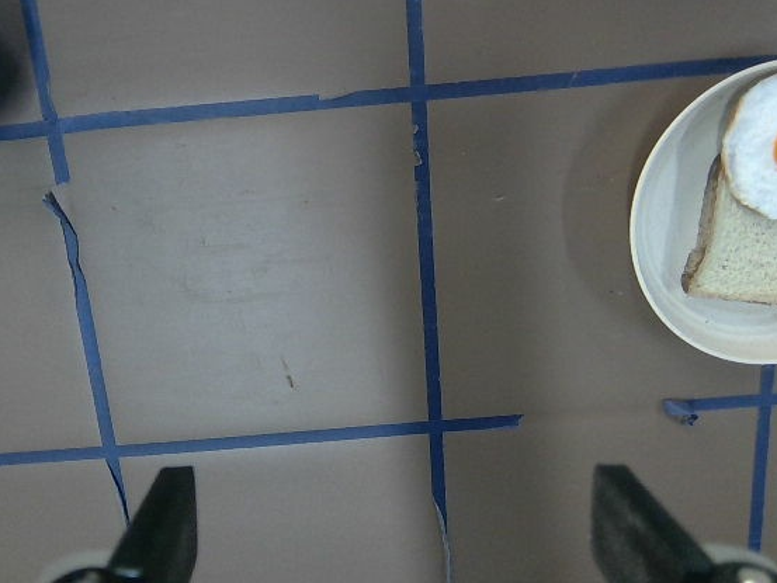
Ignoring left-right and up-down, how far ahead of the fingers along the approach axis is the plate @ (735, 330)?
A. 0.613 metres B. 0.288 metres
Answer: B
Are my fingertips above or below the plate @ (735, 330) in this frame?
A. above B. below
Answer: B
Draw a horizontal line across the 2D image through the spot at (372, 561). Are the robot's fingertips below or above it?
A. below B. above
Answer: B
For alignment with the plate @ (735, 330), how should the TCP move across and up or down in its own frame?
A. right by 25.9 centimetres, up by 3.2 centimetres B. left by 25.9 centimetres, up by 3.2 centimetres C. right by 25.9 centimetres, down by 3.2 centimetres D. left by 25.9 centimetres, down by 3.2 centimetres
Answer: C
